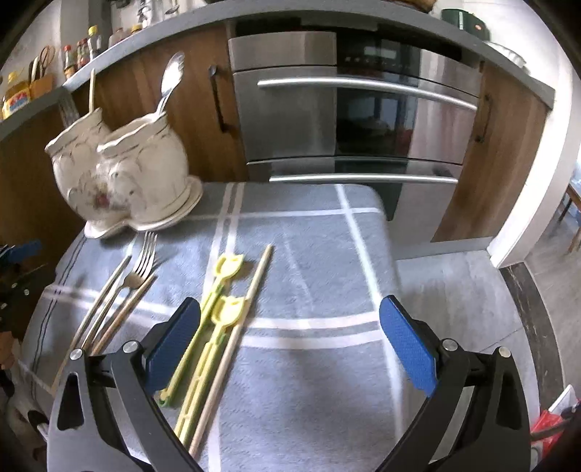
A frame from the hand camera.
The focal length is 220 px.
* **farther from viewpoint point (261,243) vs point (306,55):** point (306,55)
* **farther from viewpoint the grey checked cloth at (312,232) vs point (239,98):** point (239,98)
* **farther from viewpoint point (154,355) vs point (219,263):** point (219,263)
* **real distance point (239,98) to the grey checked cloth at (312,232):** 35.0 centimetres
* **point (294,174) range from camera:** 51.1 centimetres
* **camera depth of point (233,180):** 52.5 centimetres
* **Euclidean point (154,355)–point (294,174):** 49.3 centimetres
